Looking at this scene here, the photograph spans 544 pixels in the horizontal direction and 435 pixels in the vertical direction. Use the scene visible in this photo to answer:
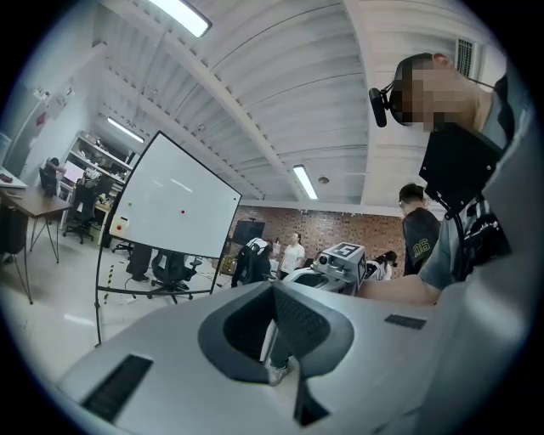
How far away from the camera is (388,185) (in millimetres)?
2314

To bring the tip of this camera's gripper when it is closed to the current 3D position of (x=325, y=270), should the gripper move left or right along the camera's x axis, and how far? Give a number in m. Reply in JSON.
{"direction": "right", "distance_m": 0.102}

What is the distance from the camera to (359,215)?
3.064 metres

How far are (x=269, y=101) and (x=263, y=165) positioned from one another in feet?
5.557

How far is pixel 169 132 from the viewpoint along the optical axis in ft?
8.080

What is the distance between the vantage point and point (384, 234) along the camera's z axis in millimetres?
2583

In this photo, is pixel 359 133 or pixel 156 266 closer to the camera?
pixel 156 266

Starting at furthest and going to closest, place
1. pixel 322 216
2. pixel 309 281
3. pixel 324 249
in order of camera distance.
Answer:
pixel 322 216 → pixel 324 249 → pixel 309 281

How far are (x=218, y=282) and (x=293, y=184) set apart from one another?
315.6 cm

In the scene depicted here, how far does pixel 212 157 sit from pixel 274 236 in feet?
9.640

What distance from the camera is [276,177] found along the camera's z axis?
11.042ft

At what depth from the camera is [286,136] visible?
6.945ft

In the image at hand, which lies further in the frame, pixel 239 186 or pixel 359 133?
pixel 239 186

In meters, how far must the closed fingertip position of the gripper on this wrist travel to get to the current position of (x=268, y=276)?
2.184

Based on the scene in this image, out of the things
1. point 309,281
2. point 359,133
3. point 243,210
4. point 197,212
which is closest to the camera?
point 309,281

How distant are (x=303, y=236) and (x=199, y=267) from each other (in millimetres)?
3170

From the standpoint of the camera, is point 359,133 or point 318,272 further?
point 359,133

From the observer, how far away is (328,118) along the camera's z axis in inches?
60.98

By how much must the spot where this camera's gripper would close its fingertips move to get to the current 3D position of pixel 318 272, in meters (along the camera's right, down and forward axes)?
(0.090, 0.072, 0.141)

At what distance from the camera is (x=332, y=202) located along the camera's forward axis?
11.699 feet

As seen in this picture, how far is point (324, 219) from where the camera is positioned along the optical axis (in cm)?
349.6

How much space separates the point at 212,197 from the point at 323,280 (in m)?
1.430

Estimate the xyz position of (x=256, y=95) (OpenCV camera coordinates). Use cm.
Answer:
(-23.3, -170.6, 146.5)

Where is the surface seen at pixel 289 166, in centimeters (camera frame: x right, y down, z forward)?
(40.4, -112.4, 293.6)

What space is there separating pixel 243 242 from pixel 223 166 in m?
2.260

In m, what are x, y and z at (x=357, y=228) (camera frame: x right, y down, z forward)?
(2.202, 0.385, 2.970)

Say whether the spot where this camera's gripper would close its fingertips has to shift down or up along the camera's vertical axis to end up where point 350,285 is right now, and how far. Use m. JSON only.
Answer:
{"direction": "down", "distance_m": 0.081}
